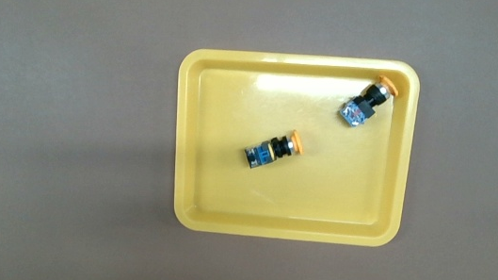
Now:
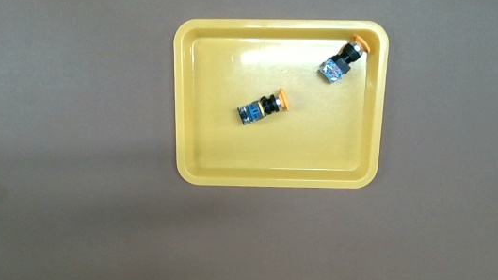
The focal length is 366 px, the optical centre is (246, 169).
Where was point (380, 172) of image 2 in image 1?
[403, 229]
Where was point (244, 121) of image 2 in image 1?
[251, 164]
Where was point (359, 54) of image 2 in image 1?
[385, 97]
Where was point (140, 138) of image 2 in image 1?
[137, 173]
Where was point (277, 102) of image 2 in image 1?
[289, 145]
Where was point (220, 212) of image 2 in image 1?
[220, 261]
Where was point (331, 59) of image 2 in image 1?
[353, 101]
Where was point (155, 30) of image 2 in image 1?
[160, 58]
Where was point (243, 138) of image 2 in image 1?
[249, 181]
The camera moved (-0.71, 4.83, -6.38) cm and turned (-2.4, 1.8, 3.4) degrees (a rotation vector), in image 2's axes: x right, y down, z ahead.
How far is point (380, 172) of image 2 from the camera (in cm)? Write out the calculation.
Same point in image 1: (403, 229)
Lens distortion: small
Without the rotation = (403, 229) rotated by (2.4, -1.8, -3.4) degrees = (392, 204)
Shift in y = 204 - 172 = 32 px
Pixels from centre = 204 - 169 = 35 px
Depth = (focal length * move down - pixels from centre * move ahead) / shift = (366 * 4.83 - 35 * (-6.38)) / 32 = (1767.78 - (-223.3)) / 32 = 1991.08 / 32 = 62.2 cm
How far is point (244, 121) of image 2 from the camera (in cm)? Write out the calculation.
Same point in image 1: (251, 164)
Lens distortion: small
Without the rotation = (251, 164) rotated by (2.4, -1.8, -3.4) degrees = (239, 149)
Shift in y = 149 - 121 = 28 px
Pixels from centre = 149 - 169 = -20 px
Depth = (focal length * move down - pixels from centre * move ahead) / shift = (366 * 4.83 - (-20) * (-6.38)) / 28 = (1767.78 - 127.6) / 28 = 1640.18 / 28 = 58.6 cm
